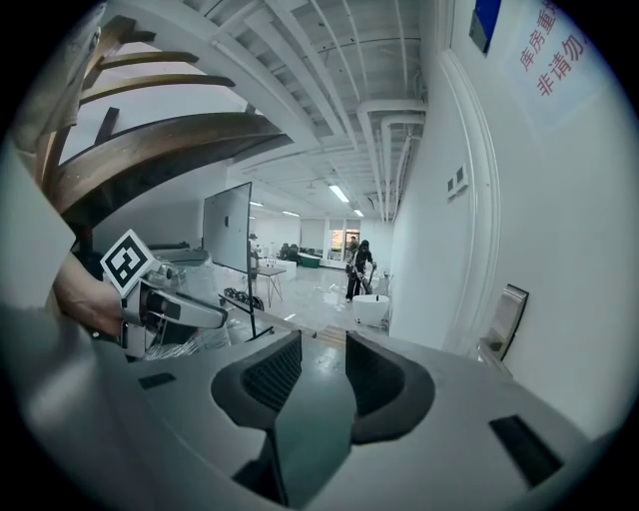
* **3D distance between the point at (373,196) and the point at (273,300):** 3.53 m
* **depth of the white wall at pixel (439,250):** 0.69 m
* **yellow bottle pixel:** not in view
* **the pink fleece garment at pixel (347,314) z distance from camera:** pink fleece garment not found
